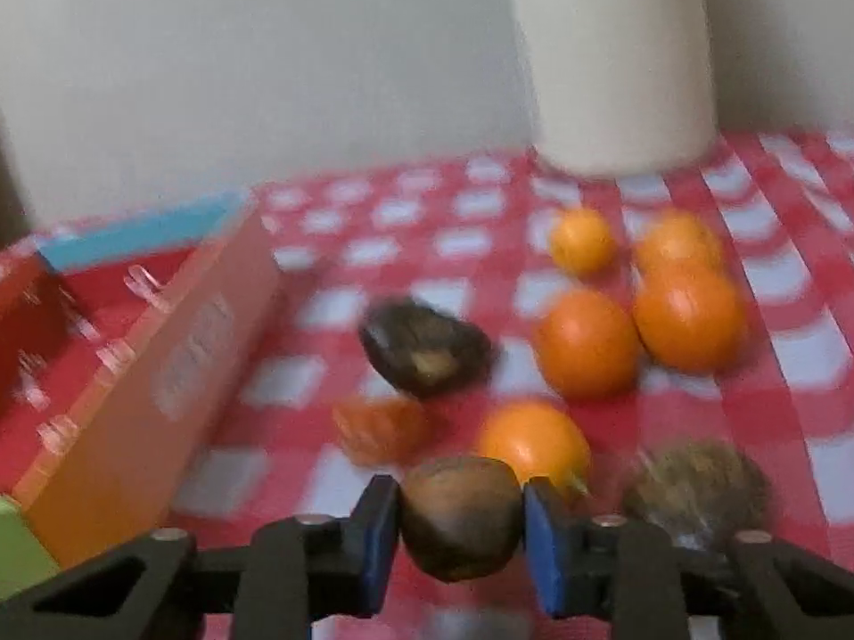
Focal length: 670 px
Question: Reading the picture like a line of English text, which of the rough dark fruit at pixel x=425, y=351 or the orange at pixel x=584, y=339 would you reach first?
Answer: the rough dark fruit

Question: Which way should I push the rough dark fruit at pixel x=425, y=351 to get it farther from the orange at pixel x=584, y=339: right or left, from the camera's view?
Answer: left

